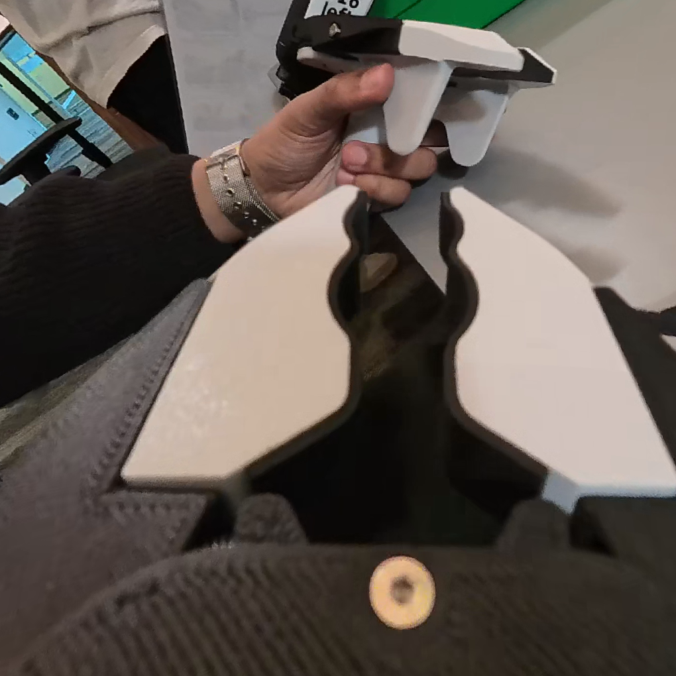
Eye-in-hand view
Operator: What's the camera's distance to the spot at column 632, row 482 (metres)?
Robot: 0.066 metres.
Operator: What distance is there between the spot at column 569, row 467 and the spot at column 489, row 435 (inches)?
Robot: 0.4 inches.
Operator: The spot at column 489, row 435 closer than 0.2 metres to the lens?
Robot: Yes.
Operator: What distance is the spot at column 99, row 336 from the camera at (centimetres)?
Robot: 36.3 centimetres.
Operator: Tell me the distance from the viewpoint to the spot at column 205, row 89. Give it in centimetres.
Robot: 74.2 centimetres.
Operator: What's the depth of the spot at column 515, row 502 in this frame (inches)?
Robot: 2.9 inches.
